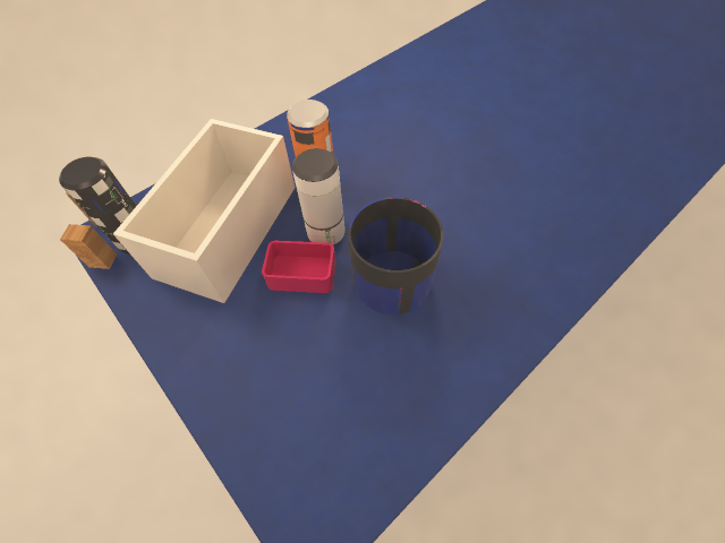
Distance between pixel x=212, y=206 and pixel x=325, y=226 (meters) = 0.193
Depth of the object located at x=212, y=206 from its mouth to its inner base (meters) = 0.090
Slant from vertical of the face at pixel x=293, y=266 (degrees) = 90
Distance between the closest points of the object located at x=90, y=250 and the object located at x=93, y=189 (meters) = 0.006
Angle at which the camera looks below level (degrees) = 58
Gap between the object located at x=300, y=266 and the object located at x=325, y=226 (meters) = 0.014
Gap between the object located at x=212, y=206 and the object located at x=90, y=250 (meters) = 0.064
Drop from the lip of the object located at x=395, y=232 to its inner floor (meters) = 0.101
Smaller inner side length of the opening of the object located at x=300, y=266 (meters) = 0.050
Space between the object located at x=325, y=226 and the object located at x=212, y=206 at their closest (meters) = 0.053
